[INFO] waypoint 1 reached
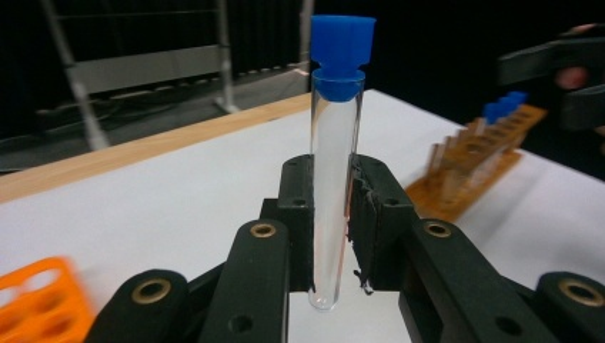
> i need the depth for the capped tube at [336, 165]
I'd estimate 0.086 m.
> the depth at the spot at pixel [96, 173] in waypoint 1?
It's 0.417 m away.
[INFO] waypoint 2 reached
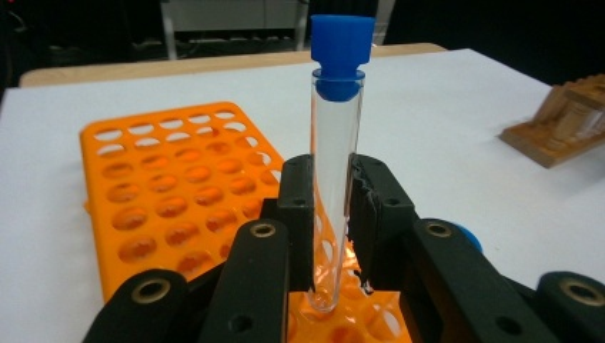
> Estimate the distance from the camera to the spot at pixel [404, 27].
The depth is 1.502 m.
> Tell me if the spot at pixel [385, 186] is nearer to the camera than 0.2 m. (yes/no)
Yes.
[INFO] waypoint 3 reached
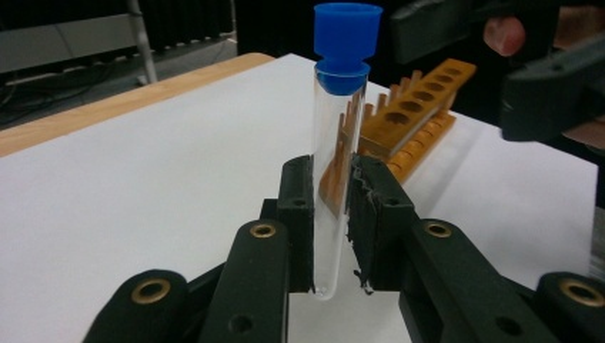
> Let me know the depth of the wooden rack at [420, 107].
Approximately 0.282 m.
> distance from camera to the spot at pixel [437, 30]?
It's roughly 0.160 m from the lens.
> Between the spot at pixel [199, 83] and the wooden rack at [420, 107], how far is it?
Close to 0.380 m.
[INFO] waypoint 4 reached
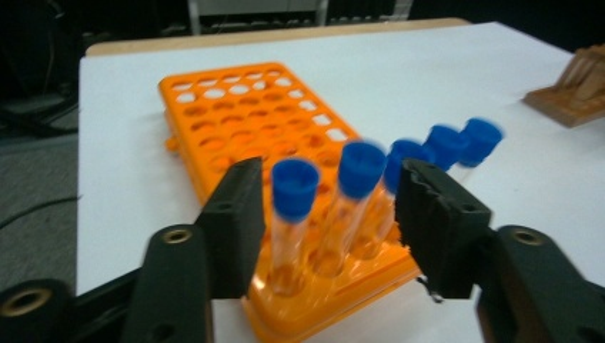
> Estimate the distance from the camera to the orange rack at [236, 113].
It's about 0.248 m away.
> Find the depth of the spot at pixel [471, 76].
About 0.466 m.
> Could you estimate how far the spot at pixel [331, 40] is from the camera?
Maybe 0.515 m.
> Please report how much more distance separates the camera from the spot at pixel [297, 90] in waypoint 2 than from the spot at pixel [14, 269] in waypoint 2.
By about 0.232 m.
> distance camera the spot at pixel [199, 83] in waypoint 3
Close to 0.521 m.
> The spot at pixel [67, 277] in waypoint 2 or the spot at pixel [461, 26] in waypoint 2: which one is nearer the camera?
Looks like the spot at pixel [67, 277] in waypoint 2.
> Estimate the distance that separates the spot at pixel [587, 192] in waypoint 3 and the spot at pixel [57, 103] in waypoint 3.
That's roughly 2.035 m.
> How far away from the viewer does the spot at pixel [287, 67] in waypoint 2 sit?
Depth: 0.480 m.
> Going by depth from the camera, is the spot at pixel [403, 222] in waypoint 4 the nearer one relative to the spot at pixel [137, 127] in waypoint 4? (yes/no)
Yes.
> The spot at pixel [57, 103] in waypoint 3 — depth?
Close to 1.577 m.
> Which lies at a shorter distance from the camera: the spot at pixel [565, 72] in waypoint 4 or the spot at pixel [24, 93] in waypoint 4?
That's the spot at pixel [565, 72] in waypoint 4.
